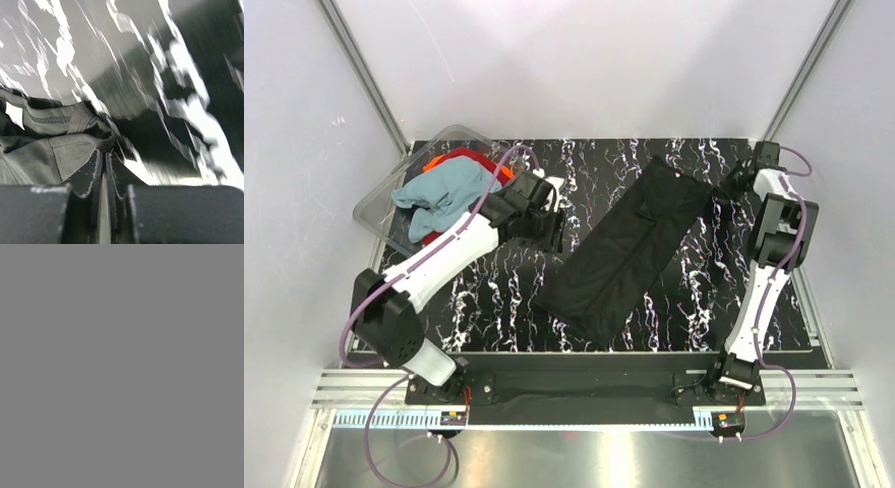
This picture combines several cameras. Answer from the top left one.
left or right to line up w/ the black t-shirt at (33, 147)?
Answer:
Looks like left.
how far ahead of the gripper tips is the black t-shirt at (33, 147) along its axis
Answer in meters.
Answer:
0.025 m ahead.
